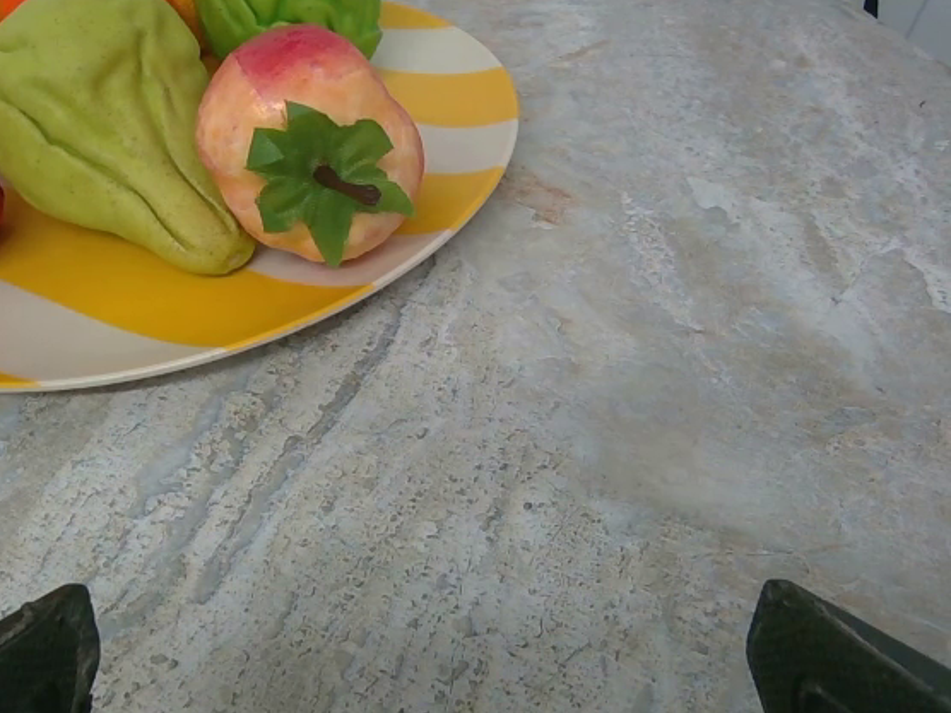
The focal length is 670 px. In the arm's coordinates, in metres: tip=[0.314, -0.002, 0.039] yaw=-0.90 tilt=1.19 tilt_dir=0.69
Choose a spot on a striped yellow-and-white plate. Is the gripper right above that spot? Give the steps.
Striped yellow-and-white plate: at (115, 291)
Where the gripper would land: (434, 692)
Gap right in the picture ~ -0.089 m
Gap up in the picture ~ 0.107 m
Picture right, in the arm's axes = (cos(yaw), sin(yaw)) = (cos(-0.90), sin(-0.90)) = (0.622, -0.783)
Picture up, in the arm's axes = (-sin(yaw), cos(yaw)) = (0.783, 0.622)
Move = gap right * picture right + gap up * picture up = -0.089 * (0.622, -0.783) + 0.107 * (0.783, 0.622) = (0.028, 0.136) m
Target = tip + move = (0.314, -0.002) + (0.028, 0.136) = (0.342, 0.134) m
Length of the move = sqrt(0.028**2 + 0.136**2) = 0.139 m
Lined up (within 0.02 m)? 0.139 >= 0.02, so no
